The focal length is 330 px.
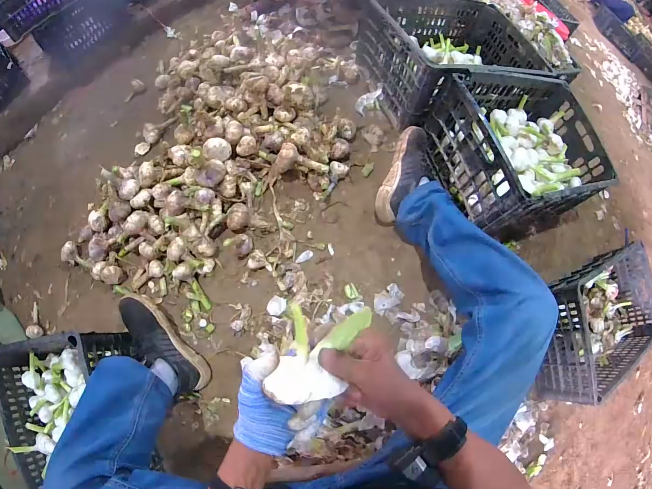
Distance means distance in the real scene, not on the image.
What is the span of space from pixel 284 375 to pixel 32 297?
84.1cm

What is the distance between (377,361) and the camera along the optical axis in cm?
33.3

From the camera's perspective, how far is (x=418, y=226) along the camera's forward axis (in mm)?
682

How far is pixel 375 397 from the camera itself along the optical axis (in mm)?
327

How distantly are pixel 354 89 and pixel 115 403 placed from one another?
3.111 ft

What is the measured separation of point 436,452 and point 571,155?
917 millimetres

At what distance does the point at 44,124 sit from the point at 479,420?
1418 mm

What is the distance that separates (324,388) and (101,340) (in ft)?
1.566

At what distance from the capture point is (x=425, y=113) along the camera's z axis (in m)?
0.769

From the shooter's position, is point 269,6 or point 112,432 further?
point 269,6

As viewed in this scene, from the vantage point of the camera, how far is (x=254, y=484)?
0.305 metres

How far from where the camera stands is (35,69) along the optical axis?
2.437 ft

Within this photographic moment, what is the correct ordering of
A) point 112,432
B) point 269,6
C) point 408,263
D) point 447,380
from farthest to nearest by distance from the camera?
point 269,6 → point 408,263 → point 447,380 → point 112,432

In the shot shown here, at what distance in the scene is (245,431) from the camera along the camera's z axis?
12.27 inches

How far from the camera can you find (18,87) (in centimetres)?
69.1

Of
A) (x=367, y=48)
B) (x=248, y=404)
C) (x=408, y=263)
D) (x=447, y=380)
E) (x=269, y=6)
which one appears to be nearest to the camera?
(x=248, y=404)

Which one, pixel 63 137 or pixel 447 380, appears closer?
pixel 447 380

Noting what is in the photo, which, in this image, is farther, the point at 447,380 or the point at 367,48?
the point at 367,48

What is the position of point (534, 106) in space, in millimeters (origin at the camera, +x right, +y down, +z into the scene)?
(609, -394, 747)

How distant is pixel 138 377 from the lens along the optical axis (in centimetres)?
48.1

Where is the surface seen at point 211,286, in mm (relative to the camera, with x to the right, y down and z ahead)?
(-256, 94, 706)

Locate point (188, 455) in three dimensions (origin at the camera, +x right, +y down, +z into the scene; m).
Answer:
(-0.308, 0.501, 0.615)

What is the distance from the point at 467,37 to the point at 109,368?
1.342 metres
